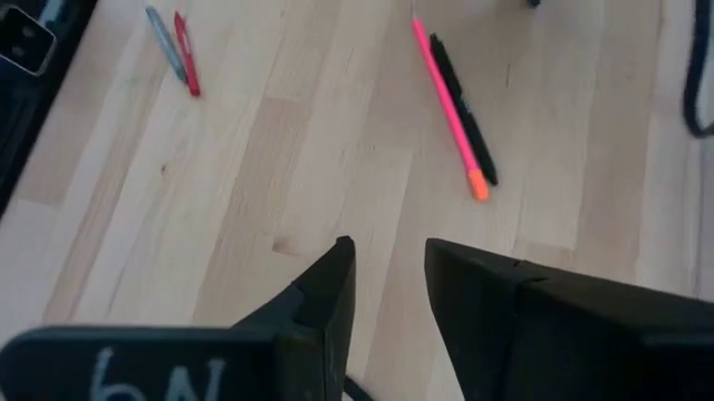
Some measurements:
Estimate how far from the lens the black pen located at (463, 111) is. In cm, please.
31.1 centimeters

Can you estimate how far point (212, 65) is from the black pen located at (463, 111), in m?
0.228 meters

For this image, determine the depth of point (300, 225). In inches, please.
11.8 inches

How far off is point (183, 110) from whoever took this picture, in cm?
32.4 centimeters

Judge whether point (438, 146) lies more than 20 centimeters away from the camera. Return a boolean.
true

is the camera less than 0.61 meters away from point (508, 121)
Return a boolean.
true

